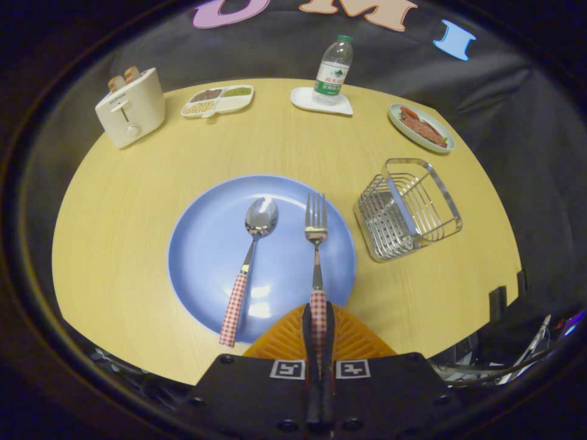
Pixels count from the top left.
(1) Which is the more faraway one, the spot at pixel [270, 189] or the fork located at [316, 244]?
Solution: The spot at pixel [270, 189]
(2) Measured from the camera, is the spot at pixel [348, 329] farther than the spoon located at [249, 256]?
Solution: No
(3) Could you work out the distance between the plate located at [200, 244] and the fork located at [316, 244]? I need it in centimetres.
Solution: 13.5 cm
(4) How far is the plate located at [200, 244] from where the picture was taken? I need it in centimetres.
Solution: 21.8 cm
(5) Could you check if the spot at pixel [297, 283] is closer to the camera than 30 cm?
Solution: Yes
